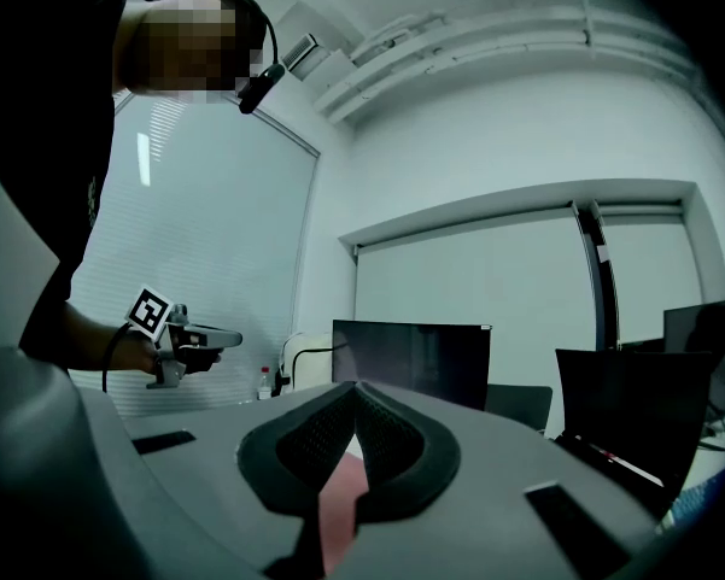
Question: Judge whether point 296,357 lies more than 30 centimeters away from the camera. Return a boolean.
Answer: true

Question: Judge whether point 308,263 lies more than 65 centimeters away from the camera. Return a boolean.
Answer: true

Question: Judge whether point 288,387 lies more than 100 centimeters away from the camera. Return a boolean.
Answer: false

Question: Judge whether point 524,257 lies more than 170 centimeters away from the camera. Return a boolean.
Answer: false

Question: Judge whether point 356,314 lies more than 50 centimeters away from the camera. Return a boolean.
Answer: true

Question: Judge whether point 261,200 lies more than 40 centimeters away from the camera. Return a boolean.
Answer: true

